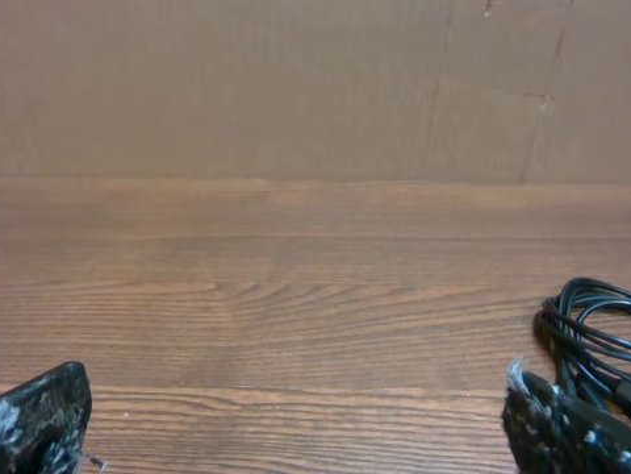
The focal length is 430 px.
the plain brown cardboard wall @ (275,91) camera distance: 56.5 centimetres
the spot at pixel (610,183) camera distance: 61.8 centimetres
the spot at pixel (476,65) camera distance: 55.0 centimetres
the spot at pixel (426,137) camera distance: 59.7 centimetres
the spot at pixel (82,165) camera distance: 61.4 centimetres
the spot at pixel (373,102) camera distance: 57.2 centimetres
